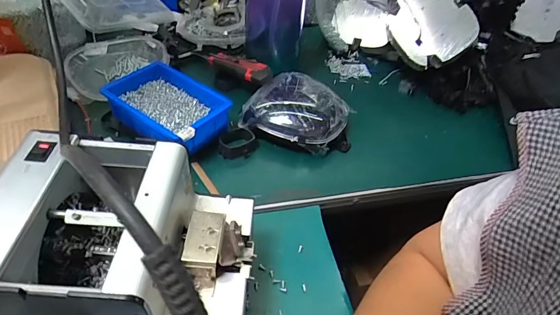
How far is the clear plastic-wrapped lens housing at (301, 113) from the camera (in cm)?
51.5
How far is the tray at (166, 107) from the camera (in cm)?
49.2
